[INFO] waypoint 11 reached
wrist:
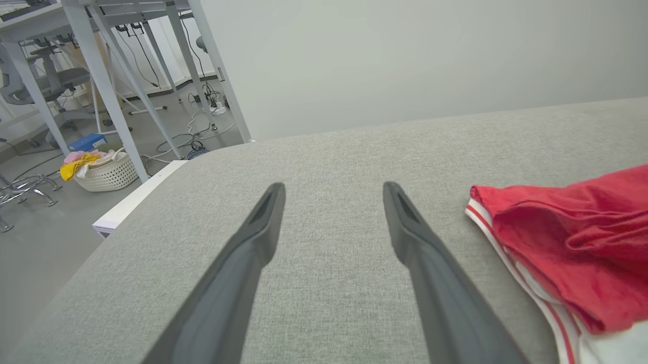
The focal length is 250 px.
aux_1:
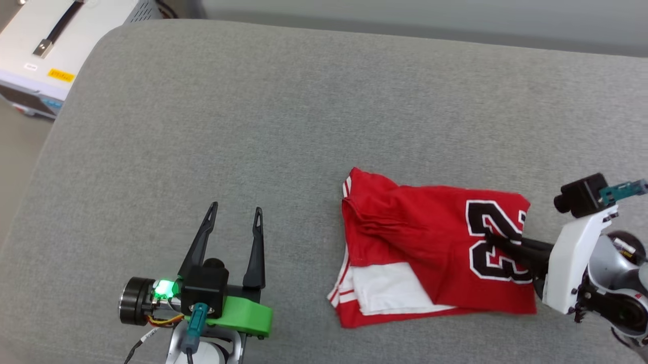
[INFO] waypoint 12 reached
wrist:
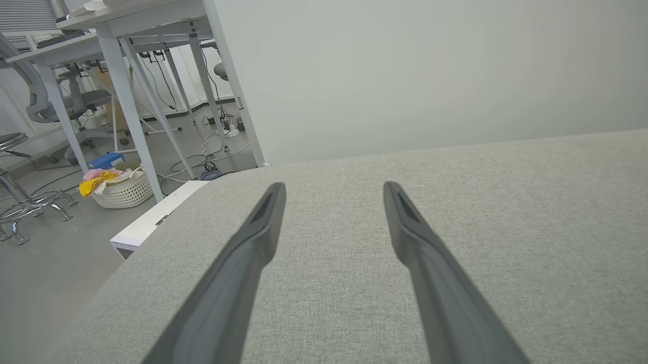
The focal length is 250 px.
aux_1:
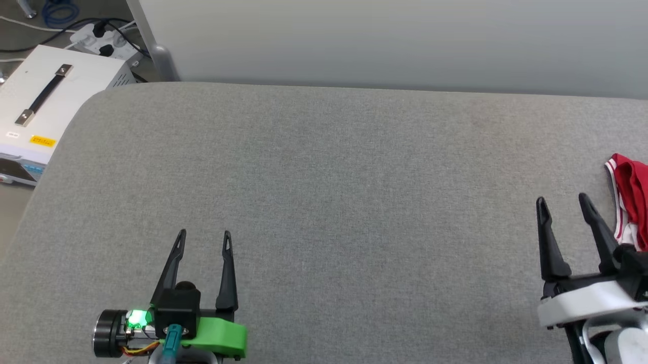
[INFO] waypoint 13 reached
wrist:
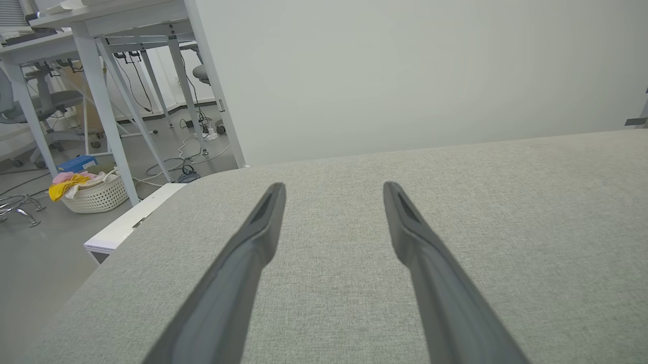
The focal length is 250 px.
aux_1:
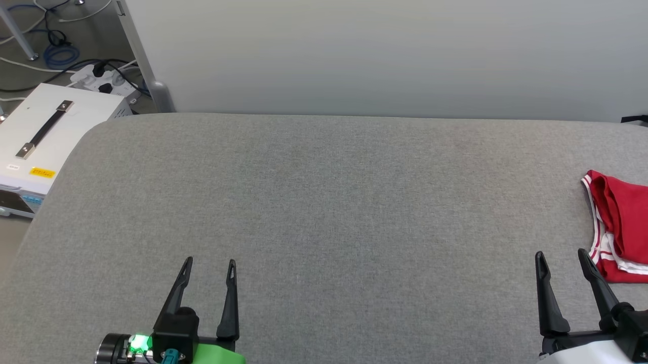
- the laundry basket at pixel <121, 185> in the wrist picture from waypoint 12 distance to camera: 1152 mm.
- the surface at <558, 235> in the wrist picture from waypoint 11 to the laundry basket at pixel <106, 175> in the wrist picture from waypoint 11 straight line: 1512 mm.
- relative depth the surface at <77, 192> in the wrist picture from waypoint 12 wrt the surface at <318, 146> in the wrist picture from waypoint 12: 865 mm.
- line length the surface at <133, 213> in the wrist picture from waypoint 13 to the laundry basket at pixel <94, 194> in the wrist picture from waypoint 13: 533 mm.
